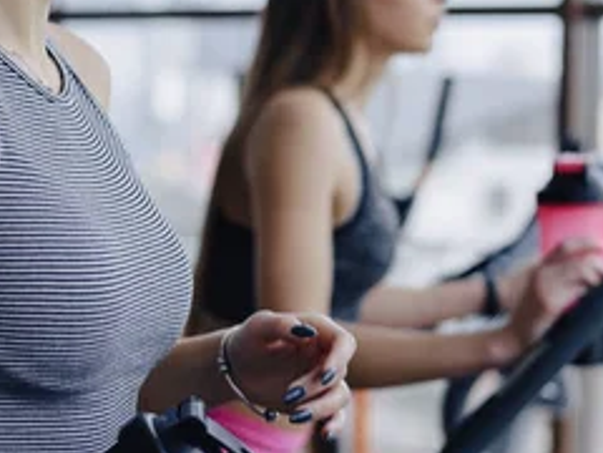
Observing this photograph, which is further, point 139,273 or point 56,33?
point 56,33

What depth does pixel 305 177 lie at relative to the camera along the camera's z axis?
1.99m

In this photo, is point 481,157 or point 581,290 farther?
point 481,157

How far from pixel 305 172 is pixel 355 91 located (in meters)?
0.29

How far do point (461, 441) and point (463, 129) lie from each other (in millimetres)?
2158

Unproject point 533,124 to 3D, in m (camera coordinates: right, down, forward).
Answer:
(0.53, -0.23, 3.59)

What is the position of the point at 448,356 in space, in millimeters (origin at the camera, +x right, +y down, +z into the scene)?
(187, 164, 2013)

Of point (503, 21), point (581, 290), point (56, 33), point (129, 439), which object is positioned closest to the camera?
point (129, 439)

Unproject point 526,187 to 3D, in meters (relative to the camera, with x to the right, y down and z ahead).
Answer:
(0.54, -0.09, 3.77)

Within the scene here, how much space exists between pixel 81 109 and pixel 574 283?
71 centimetres

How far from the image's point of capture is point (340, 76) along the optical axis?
2202 mm

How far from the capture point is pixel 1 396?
3.72 feet

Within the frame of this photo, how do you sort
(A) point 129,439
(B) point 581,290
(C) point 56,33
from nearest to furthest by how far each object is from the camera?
(A) point 129,439 → (C) point 56,33 → (B) point 581,290

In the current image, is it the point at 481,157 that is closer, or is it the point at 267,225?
the point at 267,225

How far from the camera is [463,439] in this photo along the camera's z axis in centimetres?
170

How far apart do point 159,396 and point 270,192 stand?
0.59 m

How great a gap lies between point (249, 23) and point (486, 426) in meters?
2.30

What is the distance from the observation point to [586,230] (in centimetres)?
180

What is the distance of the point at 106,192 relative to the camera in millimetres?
1209

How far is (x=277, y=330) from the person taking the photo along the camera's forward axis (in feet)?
4.21

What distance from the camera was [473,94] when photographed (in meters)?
3.67

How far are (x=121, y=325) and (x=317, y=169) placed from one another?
859mm

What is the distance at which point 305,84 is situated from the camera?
216cm
